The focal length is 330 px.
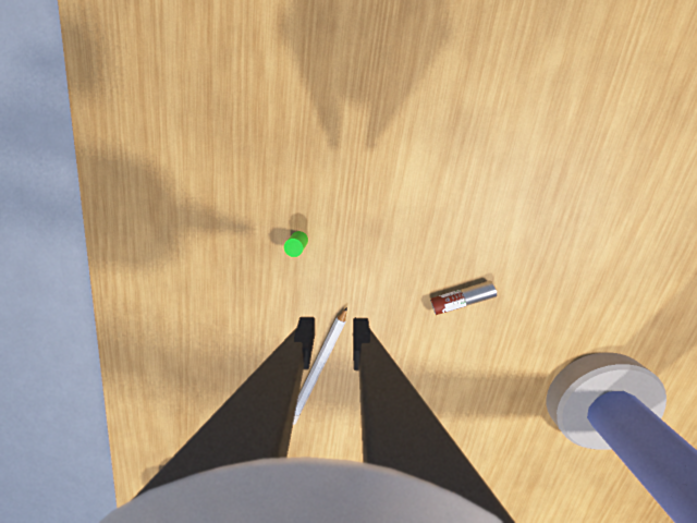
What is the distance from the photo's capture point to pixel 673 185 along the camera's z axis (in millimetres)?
241

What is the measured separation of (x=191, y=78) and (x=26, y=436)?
6.005 feet

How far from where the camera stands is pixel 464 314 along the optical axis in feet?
0.91

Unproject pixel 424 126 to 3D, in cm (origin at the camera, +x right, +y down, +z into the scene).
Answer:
(5.4, -9.7, 23.5)

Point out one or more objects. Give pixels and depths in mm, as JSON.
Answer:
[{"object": "pencil", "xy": [320, 362], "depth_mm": 288}, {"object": "cap", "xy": [295, 244], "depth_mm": 238}, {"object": "battery", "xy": [463, 298], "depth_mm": 259}]

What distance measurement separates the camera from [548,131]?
0.763 ft

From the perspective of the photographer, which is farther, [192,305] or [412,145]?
[192,305]

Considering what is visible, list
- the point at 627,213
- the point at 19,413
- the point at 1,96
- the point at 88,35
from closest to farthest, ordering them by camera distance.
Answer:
the point at 88,35, the point at 627,213, the point at 1,96, the point at 19,413

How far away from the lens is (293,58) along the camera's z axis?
0.22m

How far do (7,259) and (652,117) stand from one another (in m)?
1.61

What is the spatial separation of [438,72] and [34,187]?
4.306ft

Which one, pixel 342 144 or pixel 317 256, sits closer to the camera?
pixel 342 144

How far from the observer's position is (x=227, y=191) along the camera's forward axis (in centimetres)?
25.3

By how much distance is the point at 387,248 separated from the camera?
26.3cm

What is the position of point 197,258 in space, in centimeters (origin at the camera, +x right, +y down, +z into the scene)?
(-12.5, -0.2, 27.1)

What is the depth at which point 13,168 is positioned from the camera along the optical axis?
1002 millimetres

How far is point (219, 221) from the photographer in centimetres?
26.1

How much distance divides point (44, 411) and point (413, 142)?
176.4cm
